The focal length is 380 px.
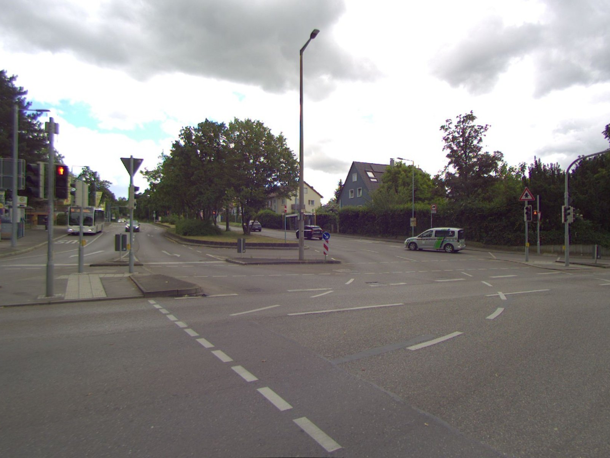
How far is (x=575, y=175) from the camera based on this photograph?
31212mm

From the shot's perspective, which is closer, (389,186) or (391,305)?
(391,305)

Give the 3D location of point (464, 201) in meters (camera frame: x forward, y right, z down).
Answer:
(34.25, 14.45, -2.37)

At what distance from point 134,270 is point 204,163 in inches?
1004

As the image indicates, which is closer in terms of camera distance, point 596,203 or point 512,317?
point 512,317

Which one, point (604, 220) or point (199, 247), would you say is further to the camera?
point (604, 220)

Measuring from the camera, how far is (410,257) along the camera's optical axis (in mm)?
21830

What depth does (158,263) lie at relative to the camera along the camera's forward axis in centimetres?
1648

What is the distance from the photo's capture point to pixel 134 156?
552 inches

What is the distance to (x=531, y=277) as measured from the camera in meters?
14.0

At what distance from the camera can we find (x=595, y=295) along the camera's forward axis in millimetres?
9843

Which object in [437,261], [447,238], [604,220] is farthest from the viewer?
[604,220]

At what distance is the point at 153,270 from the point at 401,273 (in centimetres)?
956

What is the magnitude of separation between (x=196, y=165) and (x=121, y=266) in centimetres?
2364

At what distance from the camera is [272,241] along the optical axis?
29414 mm

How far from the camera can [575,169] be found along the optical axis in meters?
31.9

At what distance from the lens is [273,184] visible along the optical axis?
36.9 metres

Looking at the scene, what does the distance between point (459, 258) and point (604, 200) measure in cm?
1754

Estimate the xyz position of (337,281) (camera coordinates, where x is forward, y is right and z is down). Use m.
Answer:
(12.17, 1.04, 1.65)

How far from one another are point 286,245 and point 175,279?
60.3ft

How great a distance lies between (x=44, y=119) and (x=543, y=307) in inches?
485

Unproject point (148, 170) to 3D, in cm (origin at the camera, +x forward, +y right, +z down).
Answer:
(5381, -2253, -816)

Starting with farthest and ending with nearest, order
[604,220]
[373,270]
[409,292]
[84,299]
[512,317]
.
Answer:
[604,220]
[373,270]
[409,292]
[84,299]
[512,317]
